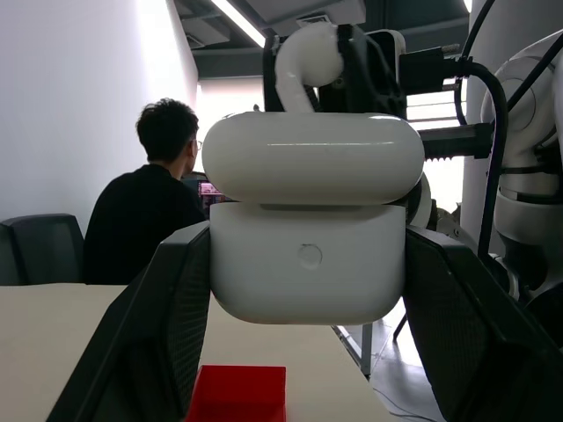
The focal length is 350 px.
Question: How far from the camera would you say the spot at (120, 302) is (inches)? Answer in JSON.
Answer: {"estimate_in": 2.6}

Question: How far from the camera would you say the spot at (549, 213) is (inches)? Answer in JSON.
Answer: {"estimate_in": 10.8}

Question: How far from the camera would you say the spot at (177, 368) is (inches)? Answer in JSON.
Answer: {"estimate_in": 2.6}

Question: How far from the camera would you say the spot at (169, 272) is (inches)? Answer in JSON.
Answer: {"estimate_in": 2.7}

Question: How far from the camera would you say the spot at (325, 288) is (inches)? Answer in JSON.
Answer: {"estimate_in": 3.3}

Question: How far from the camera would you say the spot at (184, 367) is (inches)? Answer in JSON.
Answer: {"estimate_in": 2.7}

